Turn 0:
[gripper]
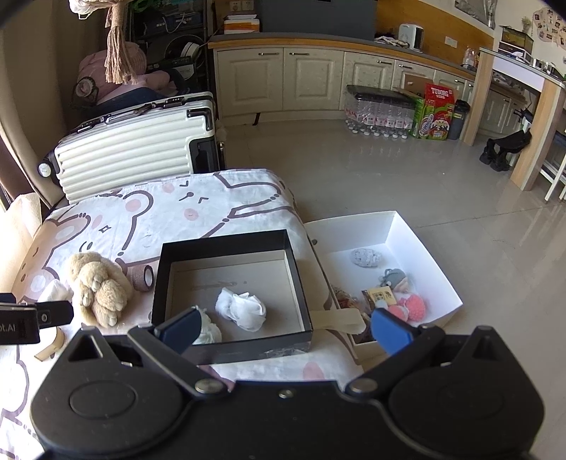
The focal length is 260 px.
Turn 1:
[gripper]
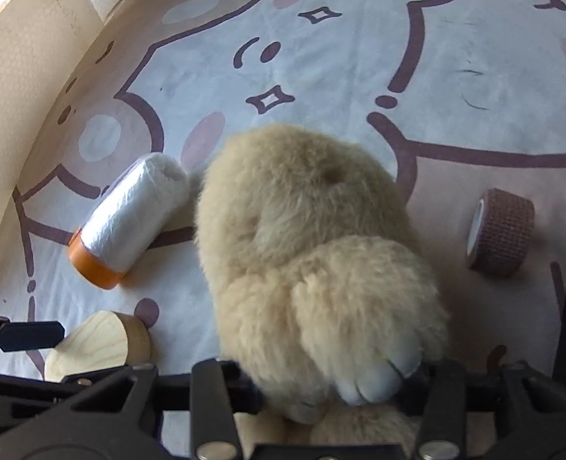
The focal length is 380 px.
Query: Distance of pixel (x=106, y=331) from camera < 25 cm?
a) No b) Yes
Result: b
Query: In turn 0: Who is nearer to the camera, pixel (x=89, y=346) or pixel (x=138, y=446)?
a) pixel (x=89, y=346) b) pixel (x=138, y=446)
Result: b
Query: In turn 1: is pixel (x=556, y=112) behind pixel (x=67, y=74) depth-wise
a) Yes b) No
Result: b
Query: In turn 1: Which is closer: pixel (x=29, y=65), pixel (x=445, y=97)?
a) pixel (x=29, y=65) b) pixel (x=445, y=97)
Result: b
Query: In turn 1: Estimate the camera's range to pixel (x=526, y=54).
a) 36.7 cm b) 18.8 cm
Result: b
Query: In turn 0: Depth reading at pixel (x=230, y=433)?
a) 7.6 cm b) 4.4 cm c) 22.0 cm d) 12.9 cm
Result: b
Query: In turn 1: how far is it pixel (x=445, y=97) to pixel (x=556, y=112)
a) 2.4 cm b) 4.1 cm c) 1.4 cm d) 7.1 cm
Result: d
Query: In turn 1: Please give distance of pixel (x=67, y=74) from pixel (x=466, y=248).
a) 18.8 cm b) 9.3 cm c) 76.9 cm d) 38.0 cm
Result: d
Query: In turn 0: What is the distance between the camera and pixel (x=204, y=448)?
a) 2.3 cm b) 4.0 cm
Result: b
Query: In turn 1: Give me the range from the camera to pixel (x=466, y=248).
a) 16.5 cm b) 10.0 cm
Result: a
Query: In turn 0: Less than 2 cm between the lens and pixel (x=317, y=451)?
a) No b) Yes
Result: a
